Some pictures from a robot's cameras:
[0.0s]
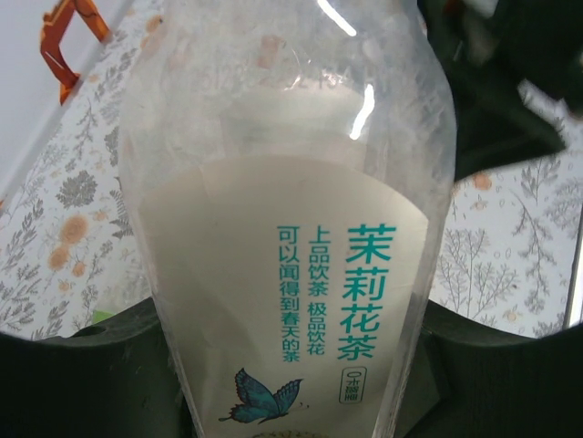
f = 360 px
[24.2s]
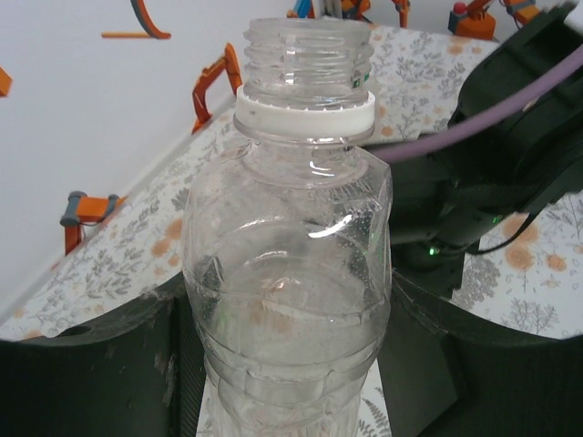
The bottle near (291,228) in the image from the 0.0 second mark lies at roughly 6.0 cm from the camera.
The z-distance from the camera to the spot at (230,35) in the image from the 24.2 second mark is 71.3 cm.
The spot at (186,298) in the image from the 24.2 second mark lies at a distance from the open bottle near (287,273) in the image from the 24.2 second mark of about 3.2 cm.
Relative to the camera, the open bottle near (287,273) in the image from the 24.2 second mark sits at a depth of 9.1 cm.
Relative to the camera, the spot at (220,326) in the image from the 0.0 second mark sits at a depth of 7.1 cm.
